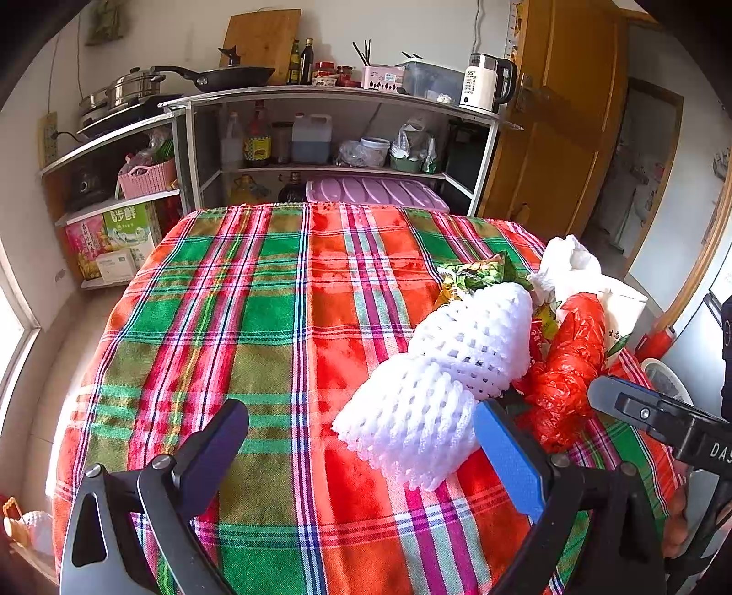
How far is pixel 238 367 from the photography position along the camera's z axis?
18.0cm

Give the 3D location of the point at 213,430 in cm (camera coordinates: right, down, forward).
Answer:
(-5.1, 3.8, 8.1)

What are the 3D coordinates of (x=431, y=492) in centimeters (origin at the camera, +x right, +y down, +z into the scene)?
(3.8, 9.7, 13.4)

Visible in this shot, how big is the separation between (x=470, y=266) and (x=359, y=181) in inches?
42.02

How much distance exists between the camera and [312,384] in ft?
0.580

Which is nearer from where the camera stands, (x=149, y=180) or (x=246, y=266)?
(x=246, y=266)

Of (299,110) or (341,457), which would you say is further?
(299,110)

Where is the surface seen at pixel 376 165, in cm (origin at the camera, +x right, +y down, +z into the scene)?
(5.9, -65.5, 106.4)

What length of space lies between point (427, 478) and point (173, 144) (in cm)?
101.6

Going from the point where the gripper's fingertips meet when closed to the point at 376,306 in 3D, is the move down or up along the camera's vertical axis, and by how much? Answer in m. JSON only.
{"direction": "up", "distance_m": 0.047}

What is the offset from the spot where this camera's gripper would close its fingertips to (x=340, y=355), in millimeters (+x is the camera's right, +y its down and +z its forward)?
(-15, -10, 66)

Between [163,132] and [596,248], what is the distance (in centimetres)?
343.4

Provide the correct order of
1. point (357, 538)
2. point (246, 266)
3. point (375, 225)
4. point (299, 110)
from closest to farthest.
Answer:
point (357, 538) → point (246, 266) → point (375, 225) → point (299, 110)

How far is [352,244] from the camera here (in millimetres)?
309

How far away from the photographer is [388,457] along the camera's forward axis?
11.8 cm

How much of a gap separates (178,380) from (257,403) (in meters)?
0.064

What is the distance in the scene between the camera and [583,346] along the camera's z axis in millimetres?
140

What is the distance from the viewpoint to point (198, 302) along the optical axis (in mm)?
221

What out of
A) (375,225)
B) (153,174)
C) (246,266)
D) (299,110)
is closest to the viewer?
(246,266)

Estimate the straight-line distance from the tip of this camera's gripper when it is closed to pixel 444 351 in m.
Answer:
0.046

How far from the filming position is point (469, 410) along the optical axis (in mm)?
118

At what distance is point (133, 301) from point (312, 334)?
0.191 meters

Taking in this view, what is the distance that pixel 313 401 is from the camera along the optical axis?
16.8 cm

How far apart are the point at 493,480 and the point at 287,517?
12.3 cm

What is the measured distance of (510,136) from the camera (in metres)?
0.847

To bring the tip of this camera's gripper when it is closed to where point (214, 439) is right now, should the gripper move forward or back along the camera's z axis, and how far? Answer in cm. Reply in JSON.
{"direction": "back", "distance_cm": 5.2}

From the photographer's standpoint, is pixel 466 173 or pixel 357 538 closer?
pixel 357 538
